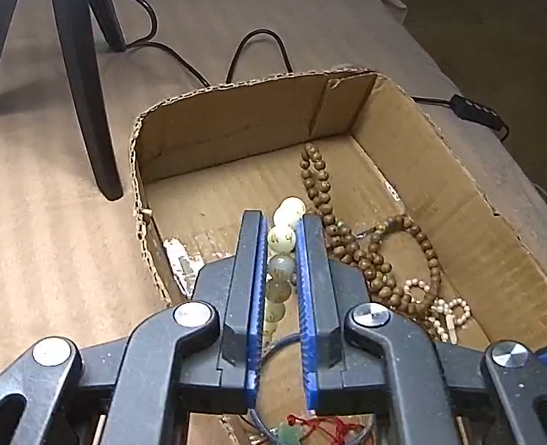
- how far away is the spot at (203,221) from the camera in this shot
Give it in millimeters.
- 260mm
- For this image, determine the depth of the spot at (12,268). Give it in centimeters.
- 22.5cm
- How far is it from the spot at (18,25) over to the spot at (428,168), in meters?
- 0.339m
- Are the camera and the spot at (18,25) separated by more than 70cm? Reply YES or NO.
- NO
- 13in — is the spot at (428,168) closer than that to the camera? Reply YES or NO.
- YES
